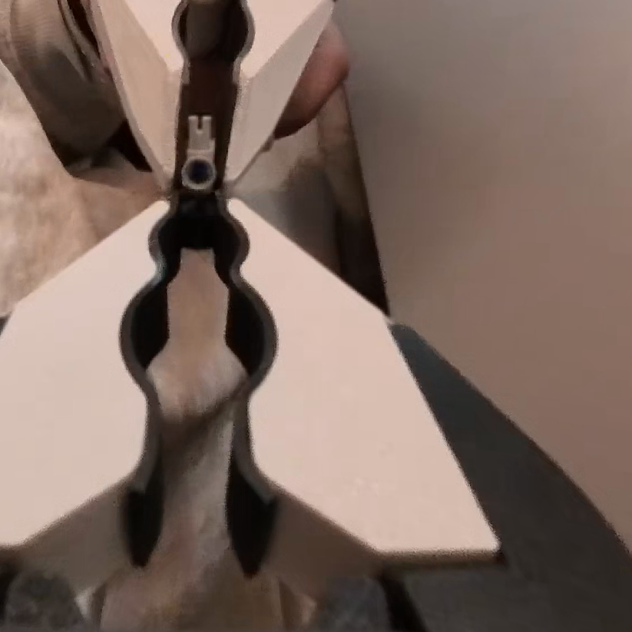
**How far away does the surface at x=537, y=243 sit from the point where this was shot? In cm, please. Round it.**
16 centimeters

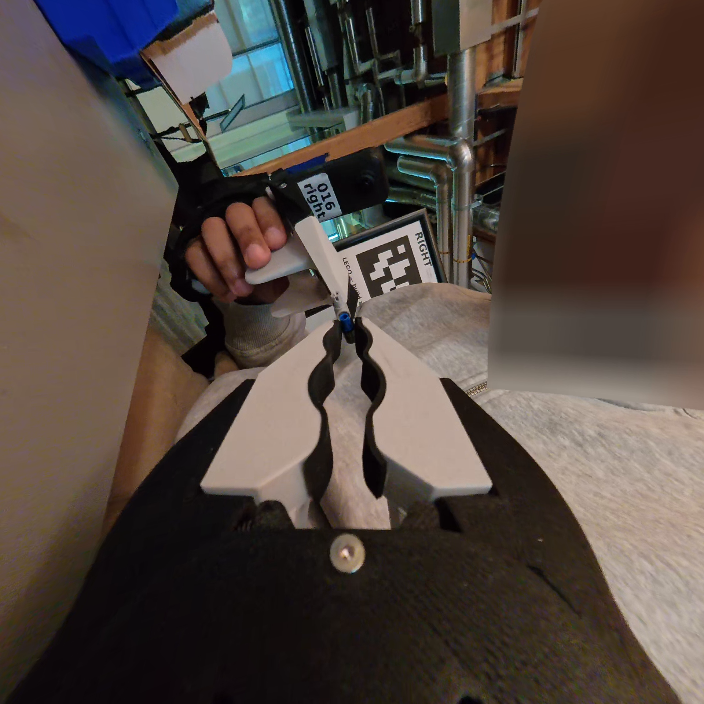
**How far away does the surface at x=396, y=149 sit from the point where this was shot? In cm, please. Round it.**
275 centimeters

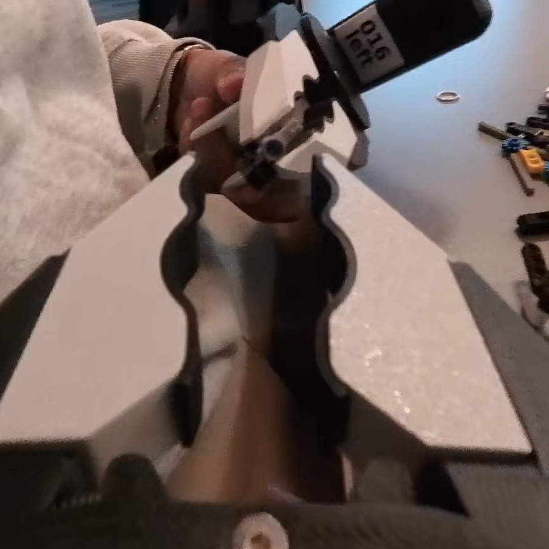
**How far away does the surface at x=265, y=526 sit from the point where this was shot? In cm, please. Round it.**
6 centimeters

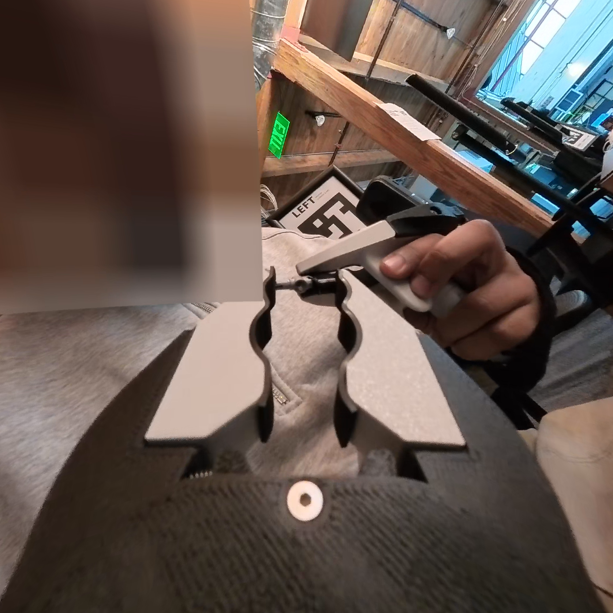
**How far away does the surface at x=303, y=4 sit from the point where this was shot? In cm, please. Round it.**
207 centimeters

